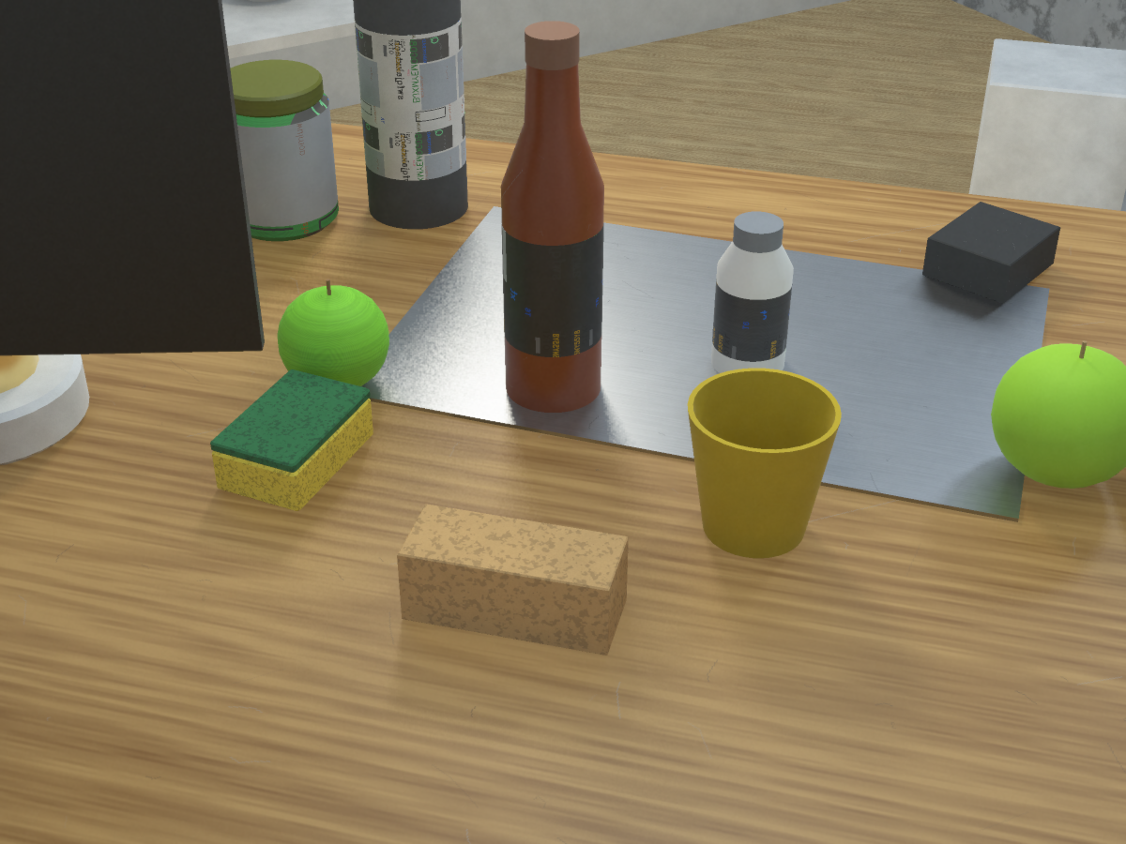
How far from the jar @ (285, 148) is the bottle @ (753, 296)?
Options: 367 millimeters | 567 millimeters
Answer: 367 millimeters
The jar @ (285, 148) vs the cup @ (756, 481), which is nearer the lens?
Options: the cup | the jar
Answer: the cup
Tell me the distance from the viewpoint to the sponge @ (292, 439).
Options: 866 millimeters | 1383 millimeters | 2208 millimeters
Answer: 866 millimeters
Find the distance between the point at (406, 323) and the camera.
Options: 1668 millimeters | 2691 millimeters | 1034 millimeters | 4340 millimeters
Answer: 1034 millimeters
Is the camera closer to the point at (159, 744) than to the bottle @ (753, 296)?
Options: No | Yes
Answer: Yes
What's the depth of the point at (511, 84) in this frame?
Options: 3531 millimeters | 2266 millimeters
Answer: 3531 millimeters
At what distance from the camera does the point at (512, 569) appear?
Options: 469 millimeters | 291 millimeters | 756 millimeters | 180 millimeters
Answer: 756 millimeters
